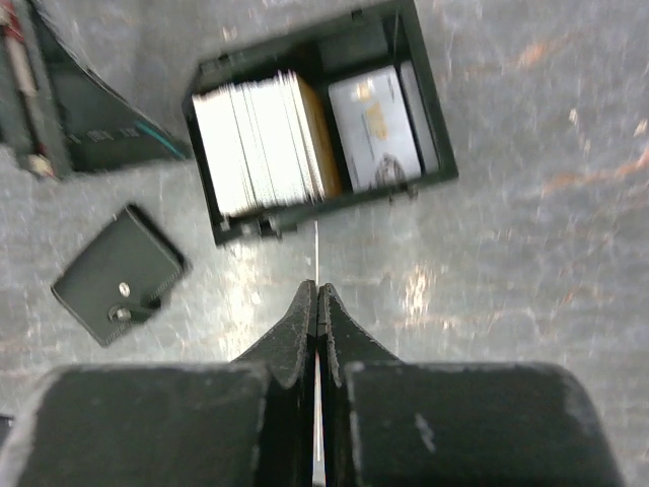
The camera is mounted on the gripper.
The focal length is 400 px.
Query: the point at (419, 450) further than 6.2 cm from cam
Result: Nope.
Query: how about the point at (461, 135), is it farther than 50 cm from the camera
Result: Nope.
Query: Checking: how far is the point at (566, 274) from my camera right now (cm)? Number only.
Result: 30
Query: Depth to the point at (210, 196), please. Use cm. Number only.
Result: 31
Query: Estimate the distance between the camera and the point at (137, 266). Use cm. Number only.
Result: 34
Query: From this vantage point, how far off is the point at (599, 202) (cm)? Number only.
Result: 30
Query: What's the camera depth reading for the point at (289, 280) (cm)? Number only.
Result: 33
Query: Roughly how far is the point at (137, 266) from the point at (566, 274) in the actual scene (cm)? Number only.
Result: 35
